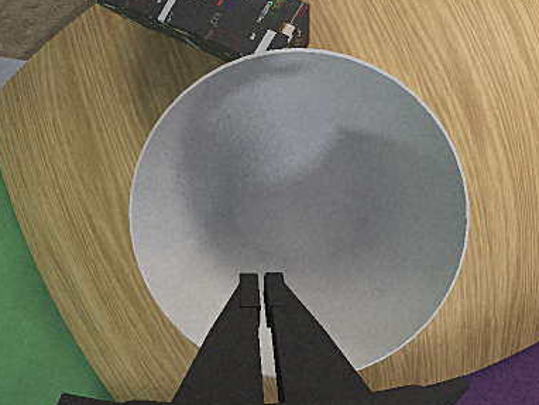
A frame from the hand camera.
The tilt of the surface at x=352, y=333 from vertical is 5°.
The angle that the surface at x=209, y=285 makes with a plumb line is 8°.
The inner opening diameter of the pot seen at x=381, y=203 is 0.229 m.
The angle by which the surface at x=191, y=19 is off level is 0°.
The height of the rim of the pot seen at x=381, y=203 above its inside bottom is 0.169 m.
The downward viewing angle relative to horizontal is 76°.
